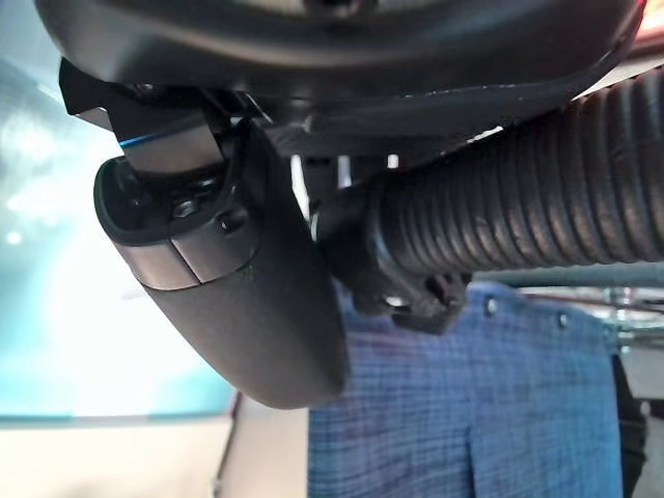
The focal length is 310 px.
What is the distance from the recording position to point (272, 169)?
0.223ft

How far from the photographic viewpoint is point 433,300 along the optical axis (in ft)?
0.313

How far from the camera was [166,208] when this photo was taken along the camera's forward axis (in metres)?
0.061

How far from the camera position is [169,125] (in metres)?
0.055

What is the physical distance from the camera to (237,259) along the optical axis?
0.211ft

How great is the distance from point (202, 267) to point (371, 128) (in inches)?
1.77

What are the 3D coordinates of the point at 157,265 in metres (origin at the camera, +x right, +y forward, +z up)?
(-0.035, 0.062, -0.001)

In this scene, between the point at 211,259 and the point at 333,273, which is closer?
the point at 211,259

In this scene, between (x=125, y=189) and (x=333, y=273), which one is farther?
(x=333, y=273)

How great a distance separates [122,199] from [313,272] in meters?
0.044

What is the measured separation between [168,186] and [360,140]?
0.047 meters

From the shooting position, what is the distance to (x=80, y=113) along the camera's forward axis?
0.060 m

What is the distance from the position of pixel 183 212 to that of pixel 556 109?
7.8 cm

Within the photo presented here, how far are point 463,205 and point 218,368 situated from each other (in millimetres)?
76

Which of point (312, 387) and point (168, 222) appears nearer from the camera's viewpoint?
point (168, 222)

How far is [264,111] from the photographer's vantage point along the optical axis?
61mm

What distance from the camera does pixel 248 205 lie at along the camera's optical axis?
62 millimetres

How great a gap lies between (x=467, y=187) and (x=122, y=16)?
0.221 feet

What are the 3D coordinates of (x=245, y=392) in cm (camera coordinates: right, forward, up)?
(-2.6, 9.4, -4.0)

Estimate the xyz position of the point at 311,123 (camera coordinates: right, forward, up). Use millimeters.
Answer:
(-4, 63, 27)

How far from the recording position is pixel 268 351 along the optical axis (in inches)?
3.23
